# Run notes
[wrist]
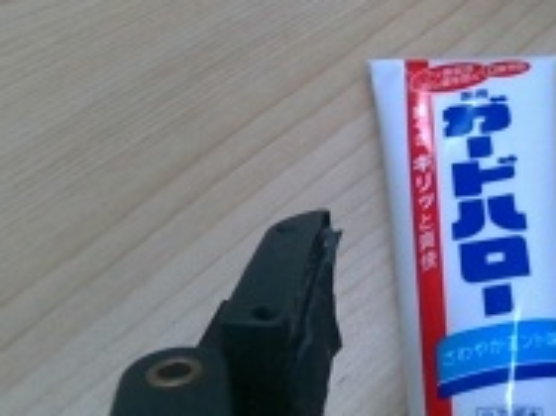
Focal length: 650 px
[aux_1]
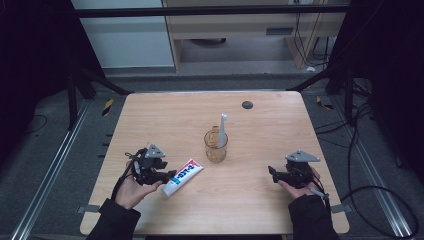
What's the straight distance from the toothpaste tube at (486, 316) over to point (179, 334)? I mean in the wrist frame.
9.0 centimetres
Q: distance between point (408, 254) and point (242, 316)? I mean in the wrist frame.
9.8 centimetres
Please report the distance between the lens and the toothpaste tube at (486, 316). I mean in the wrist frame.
14.7 centimetres
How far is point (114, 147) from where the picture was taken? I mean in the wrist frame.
22.0 centimetres
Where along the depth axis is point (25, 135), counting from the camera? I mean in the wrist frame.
22.6 centimetres
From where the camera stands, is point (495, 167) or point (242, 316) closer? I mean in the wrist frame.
point (242, 316)
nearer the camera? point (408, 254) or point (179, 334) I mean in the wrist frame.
point (408, 254)
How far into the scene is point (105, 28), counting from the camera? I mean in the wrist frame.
23.9 centimetres
